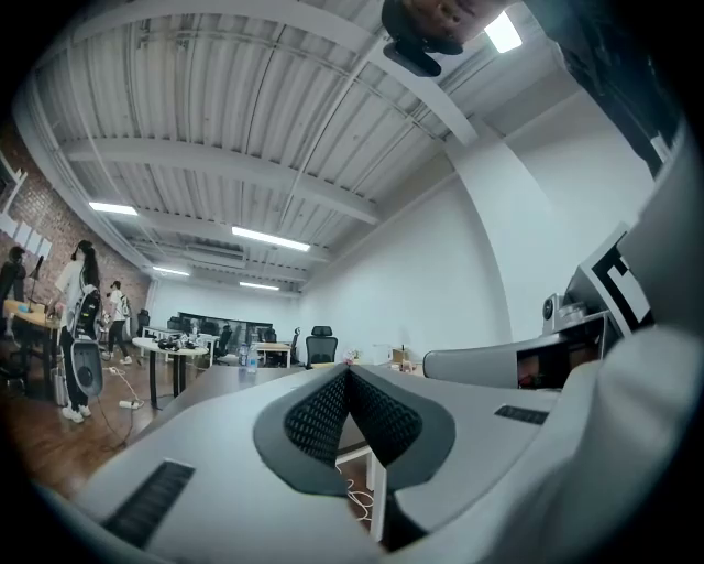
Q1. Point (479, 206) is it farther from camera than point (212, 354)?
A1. no

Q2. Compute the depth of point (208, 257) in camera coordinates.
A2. 3.24 m

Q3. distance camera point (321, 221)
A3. 3.04 m

